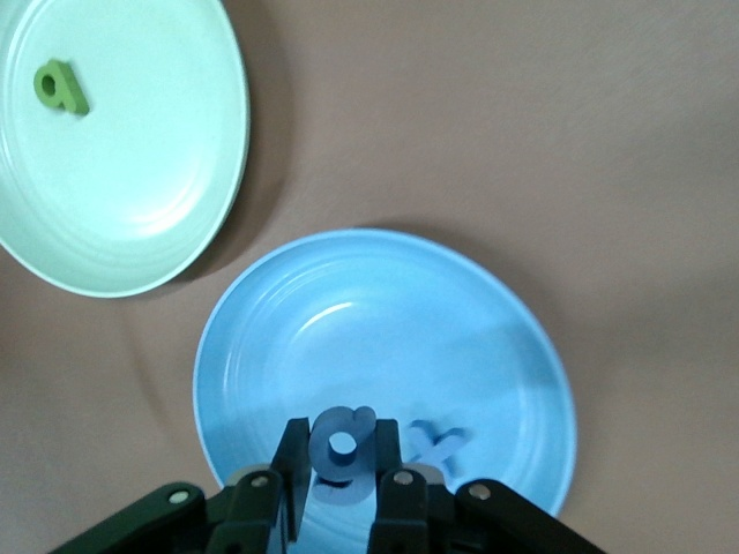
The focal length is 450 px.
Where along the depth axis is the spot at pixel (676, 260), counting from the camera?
It's roughly 208mm from the lens.
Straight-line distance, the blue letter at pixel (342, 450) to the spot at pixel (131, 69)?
I'd say 251mm.
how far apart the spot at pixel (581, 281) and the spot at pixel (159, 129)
Close to 251mm.
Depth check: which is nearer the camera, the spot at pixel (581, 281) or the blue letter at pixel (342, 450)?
The blue letter at pixel (342, 450) is nearer.
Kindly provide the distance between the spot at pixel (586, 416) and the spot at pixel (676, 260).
Roughly 89mm in a straight line.
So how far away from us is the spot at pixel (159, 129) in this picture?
264mm from the camera.
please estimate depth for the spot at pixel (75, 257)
Roughly 283mm from the viewpoint.
